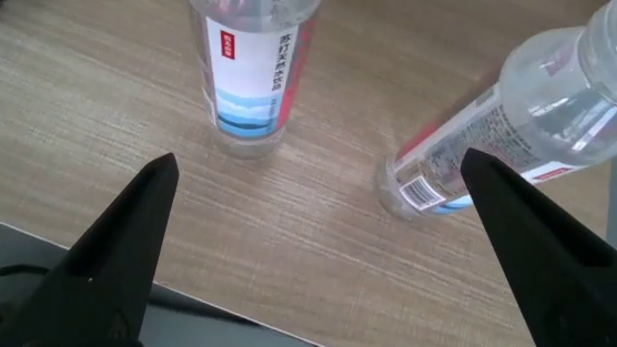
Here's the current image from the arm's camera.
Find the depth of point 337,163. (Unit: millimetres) About 300mm
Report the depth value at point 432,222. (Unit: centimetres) About 30.1cm
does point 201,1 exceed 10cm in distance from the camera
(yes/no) Yes
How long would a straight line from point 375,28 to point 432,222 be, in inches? About 7.3in
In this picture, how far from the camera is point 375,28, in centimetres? About 34.5cm
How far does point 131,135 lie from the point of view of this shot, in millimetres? About 271mm
